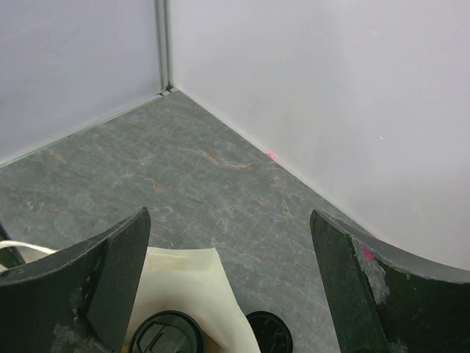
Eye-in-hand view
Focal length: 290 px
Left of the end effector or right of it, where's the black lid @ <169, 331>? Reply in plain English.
The black lid @ <169, 331>? left.
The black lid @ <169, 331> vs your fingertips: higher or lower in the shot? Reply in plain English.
In the shot, the black lid @ <169, 331> appears lower than the fingertips.
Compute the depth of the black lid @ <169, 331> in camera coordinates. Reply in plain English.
I'd say 32.7 cm.
